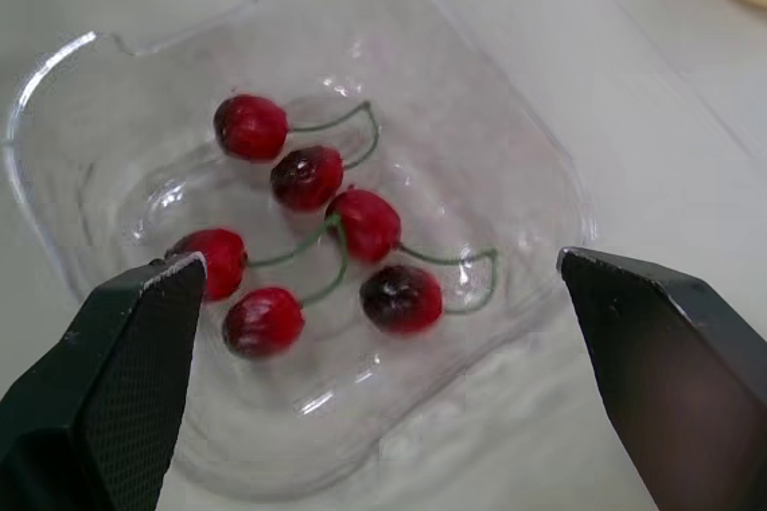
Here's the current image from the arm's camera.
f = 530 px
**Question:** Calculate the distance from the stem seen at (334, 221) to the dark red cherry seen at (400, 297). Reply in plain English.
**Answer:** The distance separating the stem seen at (334, 221) and the dark red cherry seen at (400, 297) is roughly 40 mm.

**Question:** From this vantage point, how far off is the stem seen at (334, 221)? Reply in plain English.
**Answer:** From where the picture was taken, the stem seen at (334, 221) is about 210 mm away.

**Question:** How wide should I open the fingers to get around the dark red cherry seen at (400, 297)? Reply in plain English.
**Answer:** The dark red cherry seen at (400, 297) measures 30 mm across.

